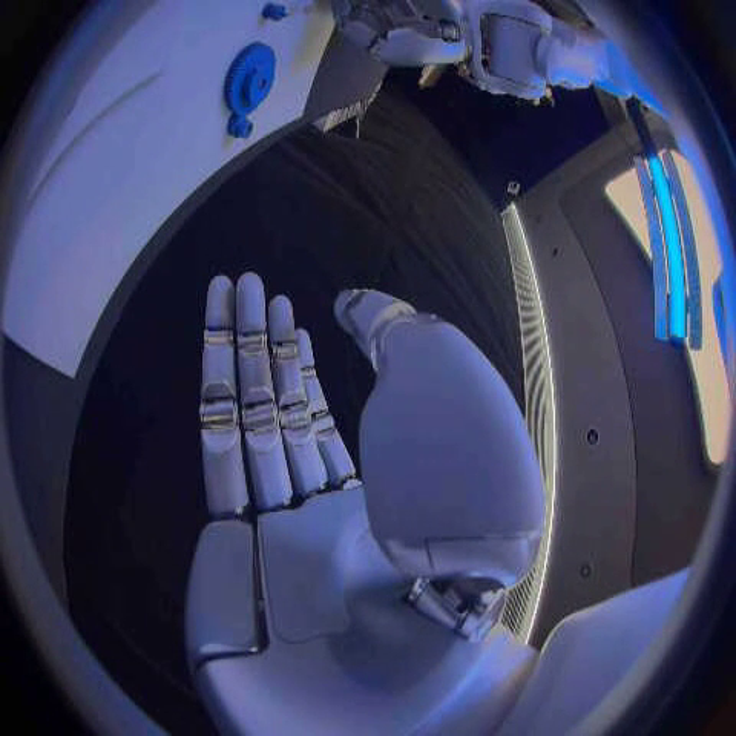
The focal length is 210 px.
[request] Compute the depth of the surface at (405, 147) in camera coordinates.
Options: 108.5 cm | 70.4 cm
[reply] 108.5 cm
[request] How far away from the viewer does the surface at (377, 215) sit?
Options: 171.5 cm | 81.4 cm
[reply] 81.4 cm
[request] Can you see whether the surface at (482, 163) or the surface at (353, 207) is farther from the camera?
Options: the surface at (482, 163) | the surface at (353, 207)
[reply] the surface at (482, 163)
